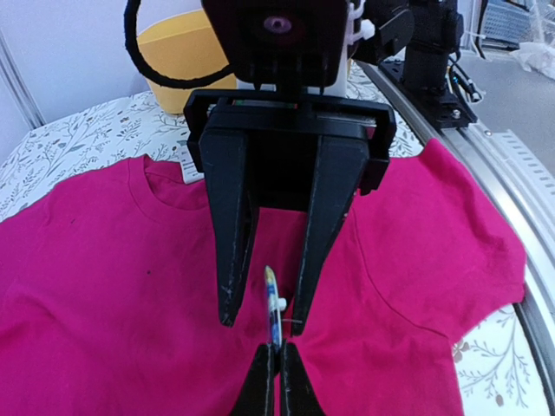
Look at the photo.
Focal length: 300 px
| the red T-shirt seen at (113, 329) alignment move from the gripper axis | 12 centimetres to the left, then 7 centimetres down |
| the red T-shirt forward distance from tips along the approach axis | 6 centimetres |
